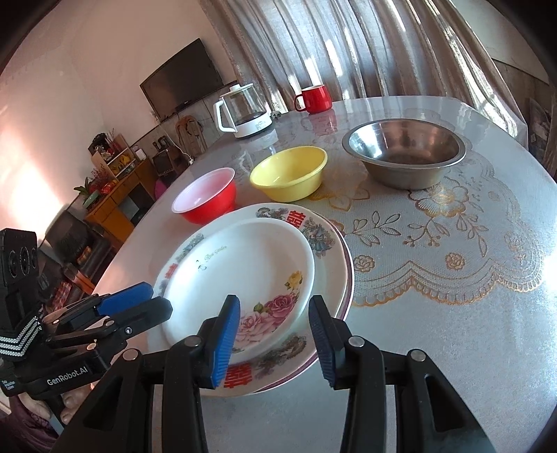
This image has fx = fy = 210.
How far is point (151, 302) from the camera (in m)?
0.13
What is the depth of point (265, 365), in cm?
12.1
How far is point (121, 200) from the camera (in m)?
2.20
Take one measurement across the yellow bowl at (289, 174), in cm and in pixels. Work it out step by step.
Real size: about 9.9 cm
Edges: (254, 187), (326, 163)
Apparent size = sqrt((326 - 254)^2 + (187 - 163)^2) = 76 px
